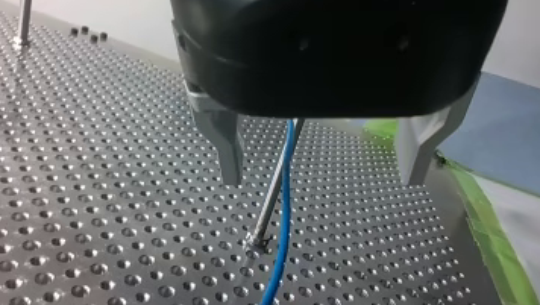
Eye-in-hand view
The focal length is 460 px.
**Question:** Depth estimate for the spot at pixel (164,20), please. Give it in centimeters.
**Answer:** 114.3 centimeters

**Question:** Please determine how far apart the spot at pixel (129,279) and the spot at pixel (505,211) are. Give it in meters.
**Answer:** 0.469 meters

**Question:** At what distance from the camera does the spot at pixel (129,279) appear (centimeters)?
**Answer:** 26.5 centimeters

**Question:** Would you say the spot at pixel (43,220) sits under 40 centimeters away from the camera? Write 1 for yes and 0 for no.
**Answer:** 1

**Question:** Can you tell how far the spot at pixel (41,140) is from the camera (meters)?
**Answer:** 0.371 meters

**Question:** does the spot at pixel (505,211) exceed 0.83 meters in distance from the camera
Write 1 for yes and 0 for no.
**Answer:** 0

